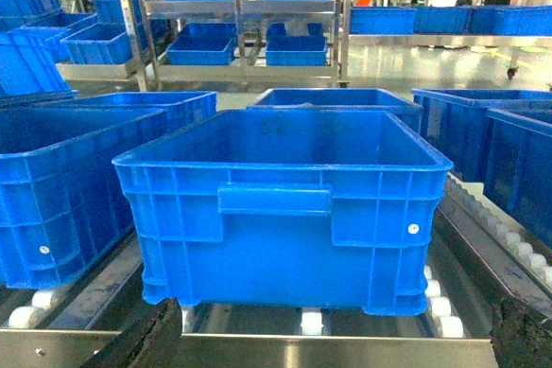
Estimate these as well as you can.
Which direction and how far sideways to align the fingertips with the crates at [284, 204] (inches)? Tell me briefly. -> Should be 1.0 inches left.
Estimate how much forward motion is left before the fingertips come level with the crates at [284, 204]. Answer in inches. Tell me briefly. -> 8.8 inches more.
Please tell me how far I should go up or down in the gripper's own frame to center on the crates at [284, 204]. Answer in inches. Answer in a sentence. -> Move 3.3 inches down.
